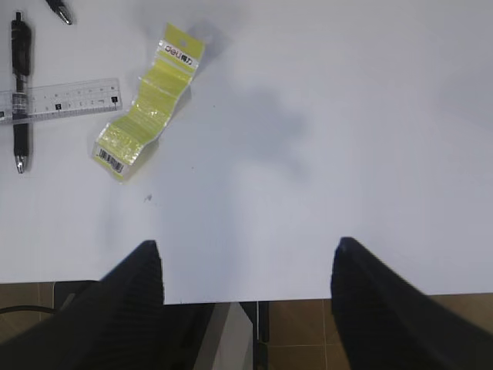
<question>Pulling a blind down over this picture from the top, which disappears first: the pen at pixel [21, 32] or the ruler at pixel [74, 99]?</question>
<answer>the pen</answer>
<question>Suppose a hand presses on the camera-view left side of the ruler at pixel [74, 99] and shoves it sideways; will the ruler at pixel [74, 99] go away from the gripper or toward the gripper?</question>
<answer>toward the gripper</answer>
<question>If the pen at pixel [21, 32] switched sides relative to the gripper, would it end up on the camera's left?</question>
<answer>no</answer>
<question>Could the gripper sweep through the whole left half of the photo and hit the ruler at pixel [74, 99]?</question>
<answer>yes</answer>
